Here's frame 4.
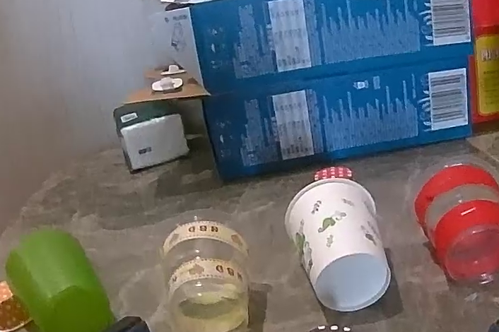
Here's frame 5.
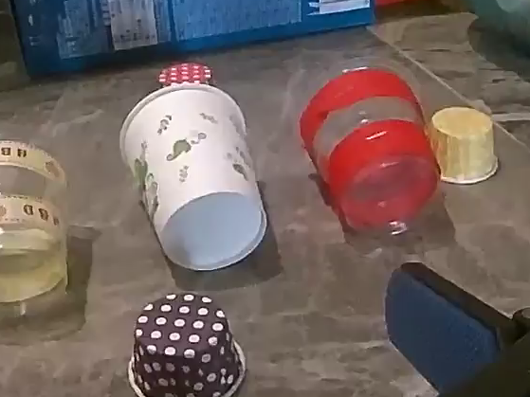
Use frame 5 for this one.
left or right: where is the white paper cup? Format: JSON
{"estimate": "left"}

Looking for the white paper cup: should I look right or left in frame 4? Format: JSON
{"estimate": "right"}

